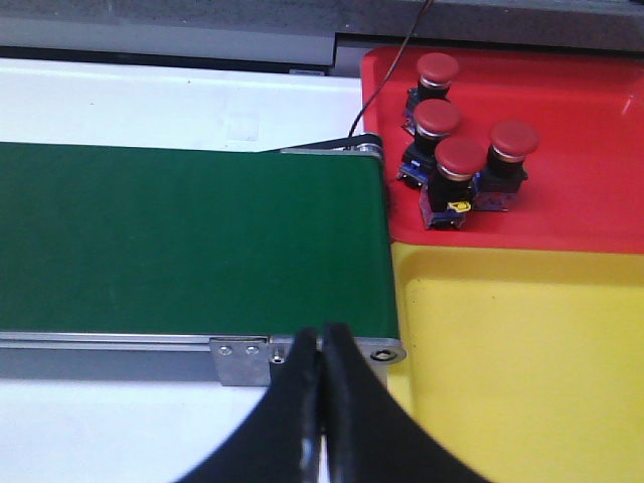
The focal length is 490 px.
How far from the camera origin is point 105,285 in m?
0.297

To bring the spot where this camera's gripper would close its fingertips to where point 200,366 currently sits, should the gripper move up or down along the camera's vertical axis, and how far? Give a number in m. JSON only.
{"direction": "down", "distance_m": 0.056}

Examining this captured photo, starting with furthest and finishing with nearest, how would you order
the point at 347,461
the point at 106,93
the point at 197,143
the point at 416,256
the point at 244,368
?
the point at 106,93 > the point at 197,143 > the point at 416,256 > the point at 244,368 > the point at 347,461

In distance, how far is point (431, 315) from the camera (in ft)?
1.222

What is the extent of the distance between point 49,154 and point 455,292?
316mm

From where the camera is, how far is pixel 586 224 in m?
0.436

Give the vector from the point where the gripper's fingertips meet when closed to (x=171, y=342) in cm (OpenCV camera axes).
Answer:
(-8.7, 3.2, 16.6)

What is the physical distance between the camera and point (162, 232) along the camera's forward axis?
32.3 centimetres

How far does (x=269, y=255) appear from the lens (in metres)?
0.318

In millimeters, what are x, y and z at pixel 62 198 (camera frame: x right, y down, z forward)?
(-171, -21, 335)

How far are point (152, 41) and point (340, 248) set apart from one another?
0.343 meters

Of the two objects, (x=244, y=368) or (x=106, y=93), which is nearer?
(x=244, y=368)

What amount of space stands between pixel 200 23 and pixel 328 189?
25.5cm

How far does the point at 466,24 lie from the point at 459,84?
6.8 cm

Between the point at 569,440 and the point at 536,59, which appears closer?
the point at 569,440

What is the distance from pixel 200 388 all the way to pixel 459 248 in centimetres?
21.1

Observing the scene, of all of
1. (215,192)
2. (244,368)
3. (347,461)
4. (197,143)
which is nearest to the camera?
(347,461)

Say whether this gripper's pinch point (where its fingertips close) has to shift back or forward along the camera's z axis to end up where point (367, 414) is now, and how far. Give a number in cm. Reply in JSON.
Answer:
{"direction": "back", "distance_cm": 4.1}

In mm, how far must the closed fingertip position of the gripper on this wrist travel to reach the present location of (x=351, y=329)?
174

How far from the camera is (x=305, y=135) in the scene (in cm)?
48.9

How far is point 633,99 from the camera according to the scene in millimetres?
538

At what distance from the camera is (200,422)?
319 mm

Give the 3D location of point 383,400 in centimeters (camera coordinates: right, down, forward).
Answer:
(1.0, 2.7, 8.0)

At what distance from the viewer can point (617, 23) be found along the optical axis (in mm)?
475

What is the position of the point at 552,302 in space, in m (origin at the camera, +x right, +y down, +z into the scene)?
(0.180, 0.056, 0.384)

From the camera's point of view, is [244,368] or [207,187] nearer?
[244,368]

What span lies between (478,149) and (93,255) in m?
0.277
